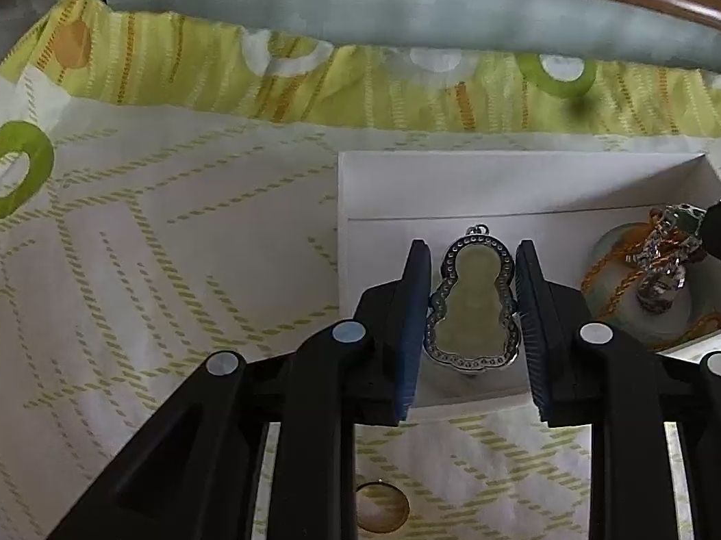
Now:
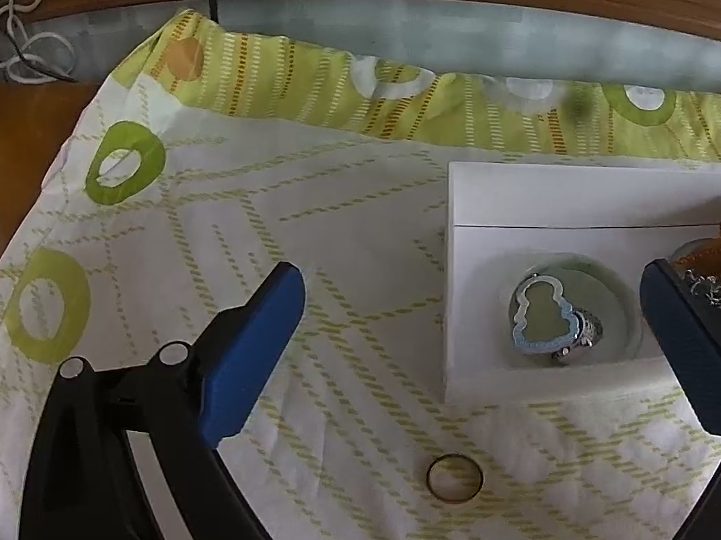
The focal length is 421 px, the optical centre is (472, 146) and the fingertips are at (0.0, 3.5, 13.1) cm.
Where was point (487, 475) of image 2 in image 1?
[413, 500]
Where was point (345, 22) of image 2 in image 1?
out of view
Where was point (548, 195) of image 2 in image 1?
[451, 181]
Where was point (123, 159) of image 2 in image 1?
[13, 163]
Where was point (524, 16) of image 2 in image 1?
out of view
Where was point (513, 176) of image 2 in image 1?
[409, 164]
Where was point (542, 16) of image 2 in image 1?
out of view
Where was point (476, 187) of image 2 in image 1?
[367, 177]
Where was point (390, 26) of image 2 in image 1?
out of view
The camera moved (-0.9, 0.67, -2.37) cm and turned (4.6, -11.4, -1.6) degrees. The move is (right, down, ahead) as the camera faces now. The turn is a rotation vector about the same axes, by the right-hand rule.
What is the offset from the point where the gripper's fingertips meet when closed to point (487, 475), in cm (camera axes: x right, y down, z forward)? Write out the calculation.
Same point in image 1: (413, 500)
Lens distortion: too large to triangulate
Estimated depth ≈ 12.1 cm
Right of the camera ≈ 0.6 cm
Down from the camera ≈ 12.2 cm
Offset = (right, down, depth) - fingertips = (0.6, 12.2, 12.1) - (0.0, 3.5, 13.1) = (0.6, 8.7, -1.0) cm
Between the fingers? no
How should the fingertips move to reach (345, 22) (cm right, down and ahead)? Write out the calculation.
Same point in image 1: out of view, so can't triangulate
Estimated depth ≈ 30.4 cm
Right of the camera ≈ -9.8 cm
Down from the camera ≈ -9.5 cm
Offset = (right, down, depth) - fingertips = (-9.8, -9.5, 30.4) - (0.0, 3.5, 13.1) = (-9.8, -13.0, 17.3) cm
Between the fingers? no
